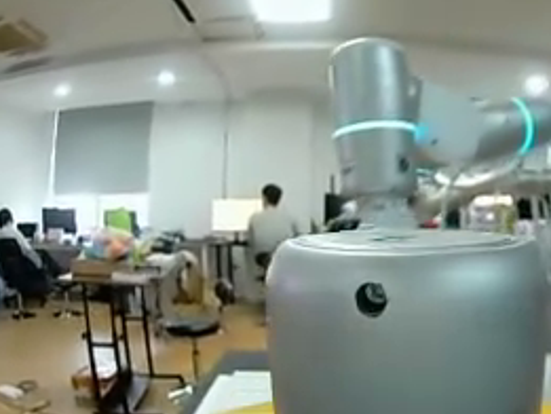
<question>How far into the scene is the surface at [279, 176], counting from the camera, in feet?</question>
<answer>Somewhere near 15.7 ft.</answer>
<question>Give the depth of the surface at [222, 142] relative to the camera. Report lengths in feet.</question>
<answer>16.0 ft, roughly.</answer>
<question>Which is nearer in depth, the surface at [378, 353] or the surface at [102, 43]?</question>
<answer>That's the surface at [378, 353].</answer>
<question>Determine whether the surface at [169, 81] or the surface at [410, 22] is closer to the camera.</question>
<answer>The surface at [410, 22], by the look of it.</answer>
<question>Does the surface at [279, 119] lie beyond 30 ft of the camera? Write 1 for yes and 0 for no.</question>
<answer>0</answer>
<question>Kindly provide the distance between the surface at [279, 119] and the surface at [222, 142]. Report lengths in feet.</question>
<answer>It's about 2.2 ft.</answer>
